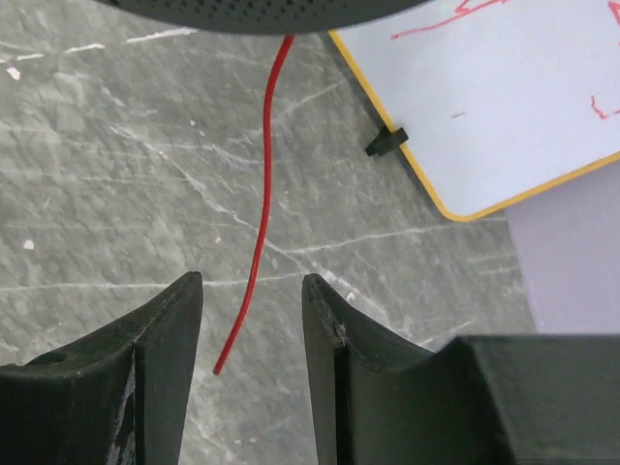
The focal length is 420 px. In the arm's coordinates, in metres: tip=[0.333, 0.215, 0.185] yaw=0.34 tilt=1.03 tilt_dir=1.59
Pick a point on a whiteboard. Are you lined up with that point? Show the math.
Whiteboard: at (521, 84)
Spot straight below the gripper: (147, 273)
Offset right in the image ≈ 0.279 m
Offset up in the image ≈ 0.156 m
Image right, in the arm's axes = (cos(yaw), sin(yaw)) = (cos(0.34), sin(0.34)) = (0.943, 0.333)
Image up, in the arm's axes = (-sin(yaw), cos(yaw)) = (-0.333, 0.943)
Move = offset right * image right + offset up * image up = 0.279 * (0.943, 0.333) + 0.156 * (-0.333, 0.943) = (0.211, 0.240) m
New position = tip + move = (0.333, 0.215) + (0.211, 0.240) = (0.544, 0.455) m
Length of the move = sqrt(0.211^2 + 0.240^2) = 0.320 m
Lined up (within 0.02 m)? 0.320 >= 0.02, so no
